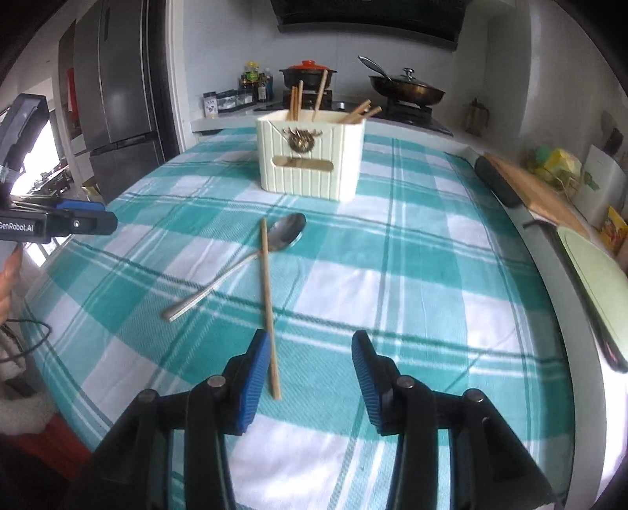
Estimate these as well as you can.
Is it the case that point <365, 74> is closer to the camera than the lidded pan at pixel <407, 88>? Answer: No
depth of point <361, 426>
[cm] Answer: About 15.1 cm
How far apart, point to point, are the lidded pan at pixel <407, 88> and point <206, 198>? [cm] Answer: About 80.2 cm
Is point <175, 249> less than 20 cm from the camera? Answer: No
